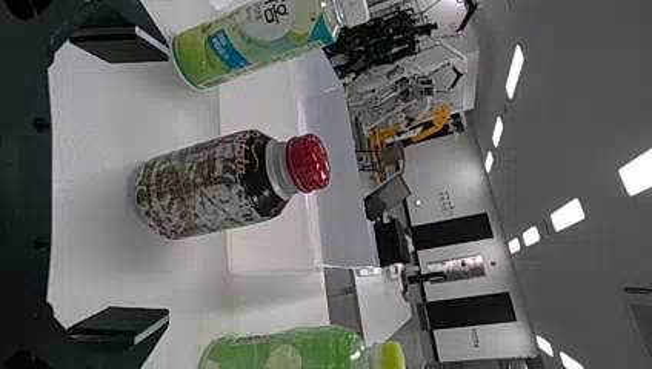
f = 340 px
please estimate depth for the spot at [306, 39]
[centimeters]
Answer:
The camera is 28.1cm from the spot at [306, 39].
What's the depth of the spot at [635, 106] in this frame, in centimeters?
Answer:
The depth is 289.9cm.
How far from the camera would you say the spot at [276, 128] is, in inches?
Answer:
Approximately 13.0in.
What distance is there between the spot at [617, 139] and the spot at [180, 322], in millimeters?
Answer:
Around 4183mm.
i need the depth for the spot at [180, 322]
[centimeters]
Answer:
That's 24.6cm.
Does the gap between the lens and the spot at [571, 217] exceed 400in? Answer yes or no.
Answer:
No
